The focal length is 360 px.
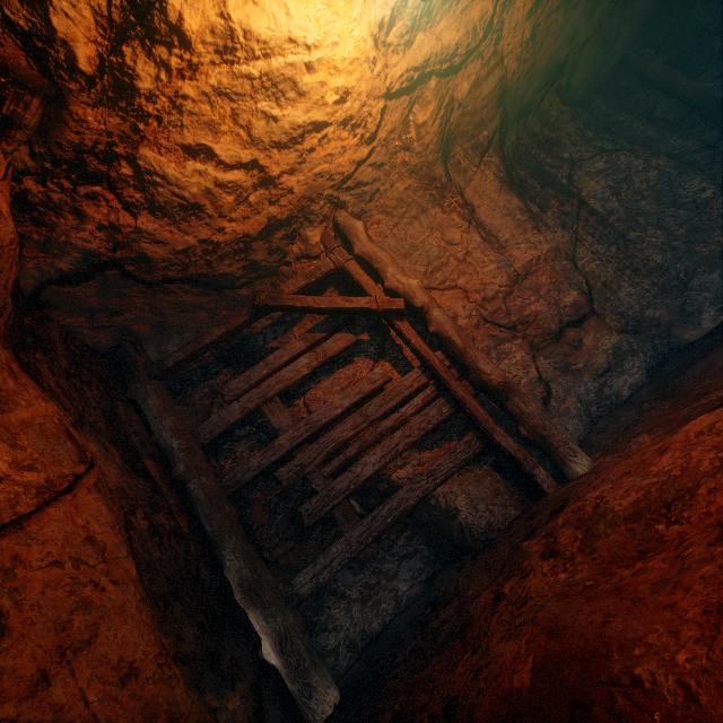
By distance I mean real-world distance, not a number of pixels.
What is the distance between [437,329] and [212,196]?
116 inches

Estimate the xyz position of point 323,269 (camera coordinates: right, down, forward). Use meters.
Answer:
(-0.52, -1.27, 5.00)

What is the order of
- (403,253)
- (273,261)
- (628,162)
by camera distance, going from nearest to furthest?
1. (273,261)
2. (403,253)
3. (628,162)

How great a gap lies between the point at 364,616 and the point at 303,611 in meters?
0.71

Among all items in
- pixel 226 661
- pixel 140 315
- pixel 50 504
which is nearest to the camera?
pixel 50 504

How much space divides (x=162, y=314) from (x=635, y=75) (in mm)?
9373

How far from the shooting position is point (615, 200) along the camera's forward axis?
243 inches

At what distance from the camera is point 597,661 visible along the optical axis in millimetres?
1343

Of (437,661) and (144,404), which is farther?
(144,404)

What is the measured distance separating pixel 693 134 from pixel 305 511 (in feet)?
30.3

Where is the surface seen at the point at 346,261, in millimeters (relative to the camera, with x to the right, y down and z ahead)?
(-210, -1378, 4984)

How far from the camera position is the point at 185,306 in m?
4.85

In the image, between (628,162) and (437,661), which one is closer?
(437,661)

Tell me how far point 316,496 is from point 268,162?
12.3ft

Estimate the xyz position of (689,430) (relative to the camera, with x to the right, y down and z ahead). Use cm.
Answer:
(223, 47, 246)

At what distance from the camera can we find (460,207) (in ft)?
18.2

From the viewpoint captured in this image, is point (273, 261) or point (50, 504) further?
point (273, 261)

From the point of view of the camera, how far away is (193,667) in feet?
8.88

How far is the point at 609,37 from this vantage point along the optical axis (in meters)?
6.11

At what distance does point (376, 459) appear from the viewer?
423 centimetres

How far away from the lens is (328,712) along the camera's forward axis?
10.4ft

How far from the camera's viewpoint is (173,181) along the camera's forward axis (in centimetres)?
345

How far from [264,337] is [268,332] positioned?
0.29ft
